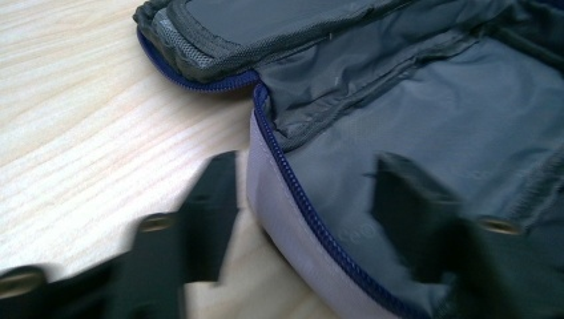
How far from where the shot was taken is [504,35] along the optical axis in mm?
211

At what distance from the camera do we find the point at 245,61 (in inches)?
5.07

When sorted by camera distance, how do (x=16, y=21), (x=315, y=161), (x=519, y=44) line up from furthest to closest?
1. (x=519, y=44)
2. (x=16, y=21)
3. (x=315, y=161)

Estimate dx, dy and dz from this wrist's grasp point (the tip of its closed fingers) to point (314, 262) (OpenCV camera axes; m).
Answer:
(0.001, 0.027, -0.017)

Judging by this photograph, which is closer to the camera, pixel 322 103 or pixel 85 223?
pixel 85 223

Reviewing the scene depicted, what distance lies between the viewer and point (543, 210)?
0.139 meters

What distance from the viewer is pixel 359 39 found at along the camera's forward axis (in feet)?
0.512

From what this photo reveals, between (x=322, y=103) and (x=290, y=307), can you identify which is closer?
(x=290, y=307)

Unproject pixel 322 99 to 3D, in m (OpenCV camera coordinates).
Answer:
(0.022, -0.033, 0.156)

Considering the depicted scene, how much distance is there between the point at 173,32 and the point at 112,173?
0.247ft

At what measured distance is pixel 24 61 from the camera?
15.5cm

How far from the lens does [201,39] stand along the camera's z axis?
138mm

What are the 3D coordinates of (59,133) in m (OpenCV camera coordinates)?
(-0.107, -0.013, 0.138)

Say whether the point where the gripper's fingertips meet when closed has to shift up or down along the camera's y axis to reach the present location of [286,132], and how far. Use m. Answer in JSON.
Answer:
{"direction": "up", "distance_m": 0.021}

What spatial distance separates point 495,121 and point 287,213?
0.483 ft

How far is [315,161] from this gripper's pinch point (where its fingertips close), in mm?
26

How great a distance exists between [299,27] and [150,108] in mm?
86

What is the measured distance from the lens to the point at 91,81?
0.505ft

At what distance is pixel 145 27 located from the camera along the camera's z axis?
0.153 metres

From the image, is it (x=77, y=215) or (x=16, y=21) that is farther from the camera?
(x=16, y=21)

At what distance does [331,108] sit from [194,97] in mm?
75

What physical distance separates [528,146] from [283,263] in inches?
5.98

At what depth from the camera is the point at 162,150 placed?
0.140m

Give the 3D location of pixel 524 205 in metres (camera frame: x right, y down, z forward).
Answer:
(0.116, 0.022, 0.137)

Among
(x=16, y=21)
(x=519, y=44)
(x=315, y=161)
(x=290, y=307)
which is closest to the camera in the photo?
(x=290, y=307)

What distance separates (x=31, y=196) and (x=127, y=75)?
7.6 centimetres

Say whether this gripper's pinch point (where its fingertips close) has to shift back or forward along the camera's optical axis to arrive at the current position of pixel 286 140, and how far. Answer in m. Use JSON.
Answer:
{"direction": "forward", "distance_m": 0.025}
